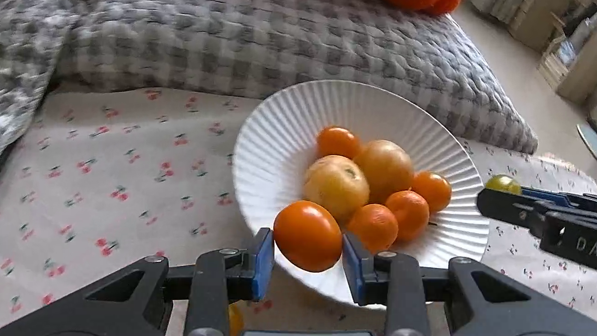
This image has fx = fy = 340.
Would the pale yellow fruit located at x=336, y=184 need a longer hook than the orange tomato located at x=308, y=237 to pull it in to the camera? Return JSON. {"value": "yes"}
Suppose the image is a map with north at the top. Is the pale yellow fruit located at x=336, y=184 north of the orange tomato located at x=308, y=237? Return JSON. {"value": "yes"}
